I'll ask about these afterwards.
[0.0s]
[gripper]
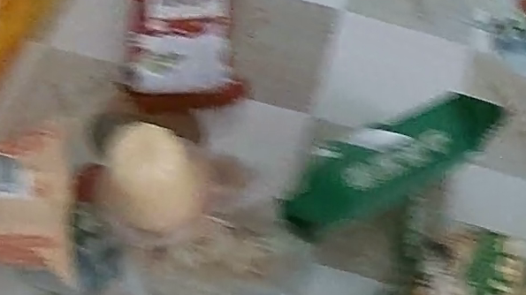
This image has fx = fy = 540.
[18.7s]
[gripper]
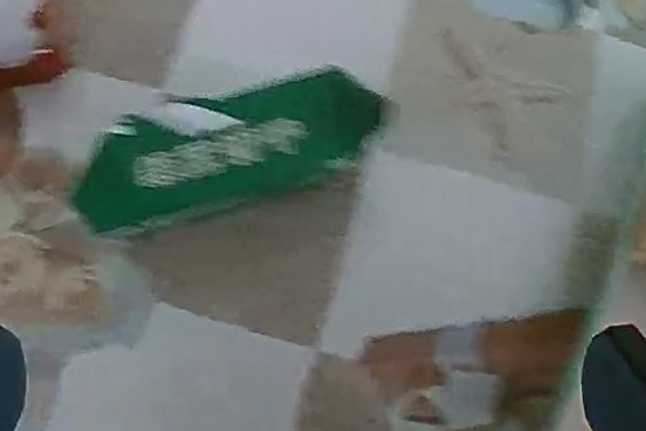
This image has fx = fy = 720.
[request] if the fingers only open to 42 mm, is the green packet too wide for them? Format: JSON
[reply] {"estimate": false}
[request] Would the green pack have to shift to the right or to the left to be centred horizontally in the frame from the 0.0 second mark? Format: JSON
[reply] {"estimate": "left"}
